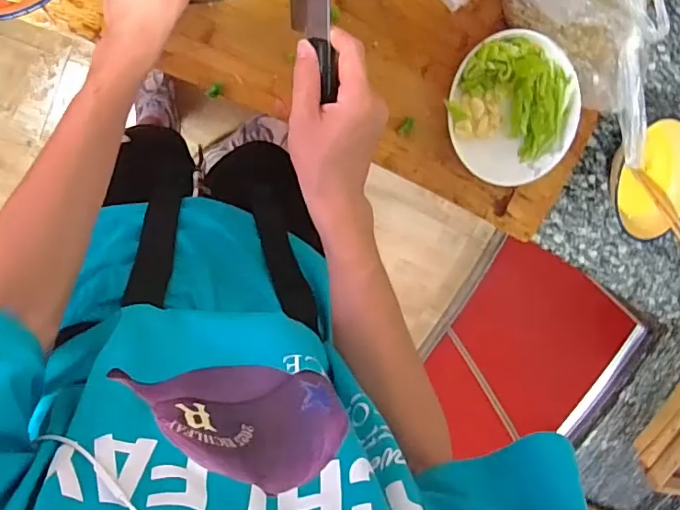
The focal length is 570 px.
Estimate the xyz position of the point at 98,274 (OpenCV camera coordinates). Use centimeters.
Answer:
(-20.0, 1.6, 43.9)

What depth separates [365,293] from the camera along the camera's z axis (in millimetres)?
434

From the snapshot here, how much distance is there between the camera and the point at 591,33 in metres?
0.568

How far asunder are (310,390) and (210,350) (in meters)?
0.080

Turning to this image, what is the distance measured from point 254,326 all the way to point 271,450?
0.134 meters

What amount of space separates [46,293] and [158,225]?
171mm

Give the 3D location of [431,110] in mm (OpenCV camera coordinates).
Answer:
(108, -160, 617)

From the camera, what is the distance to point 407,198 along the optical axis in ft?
4.865

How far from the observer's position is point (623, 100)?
1.910 ft

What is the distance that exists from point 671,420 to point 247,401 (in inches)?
39.92

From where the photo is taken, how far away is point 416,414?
16.71 inches

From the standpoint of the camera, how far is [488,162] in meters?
0.636

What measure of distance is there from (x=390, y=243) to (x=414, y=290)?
0.536 ft

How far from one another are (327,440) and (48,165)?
256 millimetres

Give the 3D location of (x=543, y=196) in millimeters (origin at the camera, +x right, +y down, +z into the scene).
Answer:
(270, -74, 700)

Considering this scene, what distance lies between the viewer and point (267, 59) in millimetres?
545

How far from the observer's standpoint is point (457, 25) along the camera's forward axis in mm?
583

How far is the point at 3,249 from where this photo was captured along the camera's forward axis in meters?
0.319
